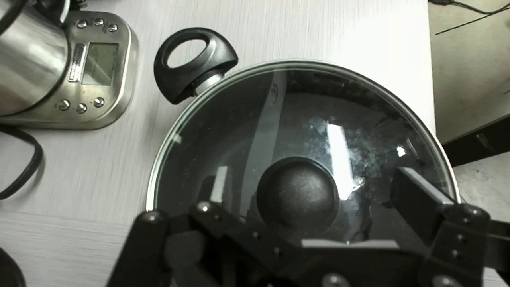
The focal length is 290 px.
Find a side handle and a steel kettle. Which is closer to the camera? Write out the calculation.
Side handle: pixel (187, 77), depth ≈ 27.9 cm
Steel kettle: pixel (30, 64), depth ≈ 34.3 cm
Comparison: 27.9 < 34.3
Closer to the camera: side handle
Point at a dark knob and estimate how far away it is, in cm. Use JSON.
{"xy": [297, 195], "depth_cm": 21.1}
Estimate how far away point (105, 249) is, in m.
0.36
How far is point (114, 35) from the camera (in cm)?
40.1
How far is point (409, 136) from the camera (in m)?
0.25
